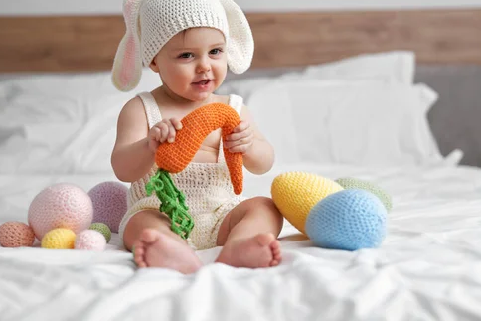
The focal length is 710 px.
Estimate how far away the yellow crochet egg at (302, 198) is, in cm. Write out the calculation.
Edge pixels: (333, 180), (294, 226)
Actual size: about 10.5 cm
Apparent size = sqrt((333 - 294)^2 + (226 - 180)^2) = 60 px
Depth = focal length * actual size / apparent size = 710 * 10.5 / 60 = 124.2 cm
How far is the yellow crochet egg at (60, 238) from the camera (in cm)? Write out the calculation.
Edge pixels: (41, 239), (75, 238)
Actual size: about 5.8 cm
Apparent size = sqrt((75 - 41)^2 + (239 - 238)^2) = 34 px
Depth = focal length * actual size / apparent size = 710 * 5.8 / 34 = 121.1 cm
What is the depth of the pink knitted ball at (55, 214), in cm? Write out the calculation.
Edge pixels: (27, 211), (93, 211)
Actual size: about 11.9 cm
Apparent size = 93 - 27 = 66 px
Depth = focal length * actual size / apparent size = 710 * 11.9 / 66 = 128.0 cm
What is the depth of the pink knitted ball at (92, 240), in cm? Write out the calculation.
Edge pixels: (74, 241), (106, 242)
Actual size: about 5.4 cm
Apparent size = sqrt((106 - 74)^2 + (242 - 241)^2) = 32 px
Depth = focal length * actual size / apparent size = 710 * 5.4 / 32 = 119.8 cm
